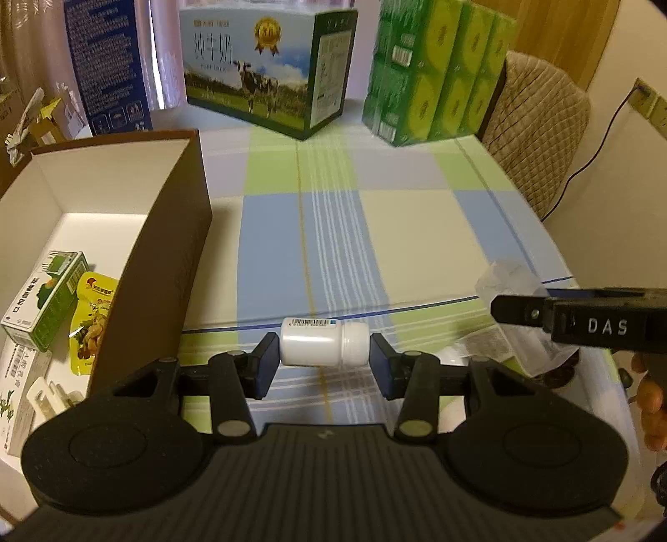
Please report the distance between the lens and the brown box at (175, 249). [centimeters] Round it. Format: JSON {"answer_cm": 23}
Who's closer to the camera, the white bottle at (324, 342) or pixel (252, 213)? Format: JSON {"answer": "white bottle at (324, 342)"}
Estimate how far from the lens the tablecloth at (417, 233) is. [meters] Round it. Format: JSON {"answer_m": 0.35}
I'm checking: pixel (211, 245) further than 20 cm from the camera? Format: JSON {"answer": true}
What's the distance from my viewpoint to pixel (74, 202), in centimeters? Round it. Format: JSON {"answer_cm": 29}
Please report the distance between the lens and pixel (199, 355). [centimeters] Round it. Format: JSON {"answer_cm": 24}
